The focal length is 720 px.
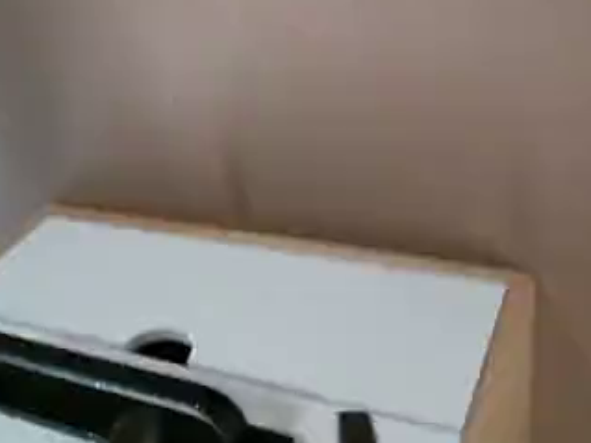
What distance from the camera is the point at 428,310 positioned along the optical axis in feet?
1.26

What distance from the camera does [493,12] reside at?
12.59 inches

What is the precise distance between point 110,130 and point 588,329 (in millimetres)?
313

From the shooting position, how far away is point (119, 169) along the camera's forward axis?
485 mm

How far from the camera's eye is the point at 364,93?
372mm

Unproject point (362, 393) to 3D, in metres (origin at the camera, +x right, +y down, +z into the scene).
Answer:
(0.031, 0.081, 0.341)

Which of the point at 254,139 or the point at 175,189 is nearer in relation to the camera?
the point at 254,139

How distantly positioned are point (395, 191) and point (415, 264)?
0.152 feet

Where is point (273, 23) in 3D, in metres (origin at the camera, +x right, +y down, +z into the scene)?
(-0.012, -0.104, 0.371)

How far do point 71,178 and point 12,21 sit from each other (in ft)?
0.38

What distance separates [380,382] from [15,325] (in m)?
0.22

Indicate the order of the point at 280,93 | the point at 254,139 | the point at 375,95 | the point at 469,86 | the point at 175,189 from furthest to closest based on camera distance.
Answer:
the point at 175,189 > the point at 254,139 > the point at 280,93 > the point at 375,95 > the point at 469,86

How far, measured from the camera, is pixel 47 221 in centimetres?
52.4

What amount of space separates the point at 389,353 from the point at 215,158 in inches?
6.40

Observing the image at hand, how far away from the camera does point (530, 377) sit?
0.43 m

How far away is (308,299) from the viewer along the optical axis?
1.333 ft

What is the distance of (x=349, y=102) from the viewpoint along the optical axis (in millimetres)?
379

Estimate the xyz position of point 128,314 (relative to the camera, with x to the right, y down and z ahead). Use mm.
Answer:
(-97, 53, 419)

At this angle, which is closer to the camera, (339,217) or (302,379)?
(302,379)

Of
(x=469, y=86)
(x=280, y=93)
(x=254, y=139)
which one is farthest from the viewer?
(x=254, y=139)

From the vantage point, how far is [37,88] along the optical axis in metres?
0.47

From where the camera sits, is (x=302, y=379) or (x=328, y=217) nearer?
(x=302, y=379)

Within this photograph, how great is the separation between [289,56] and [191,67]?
6.5 centimetres
